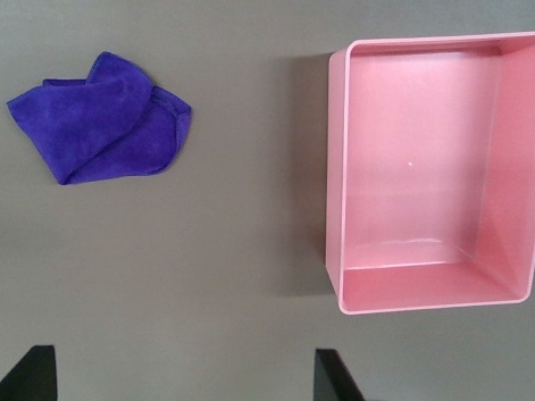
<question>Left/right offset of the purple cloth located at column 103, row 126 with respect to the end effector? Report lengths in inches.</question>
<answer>Just about 4.9 in left.</answer>
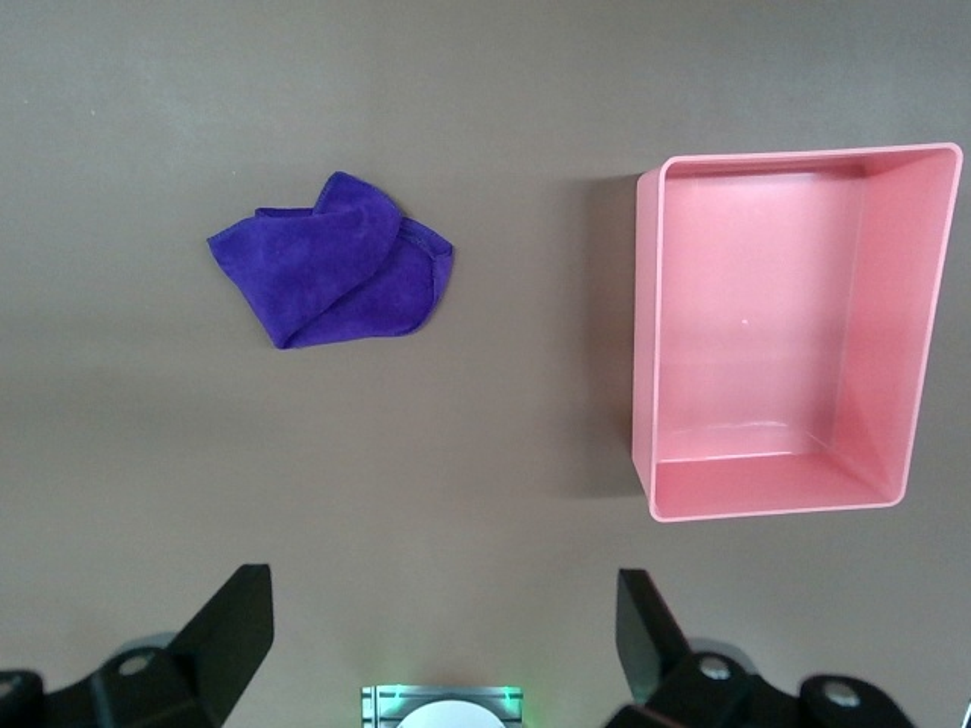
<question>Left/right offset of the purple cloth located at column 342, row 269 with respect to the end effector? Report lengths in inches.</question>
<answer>Just about 4.7 in left.</answer>
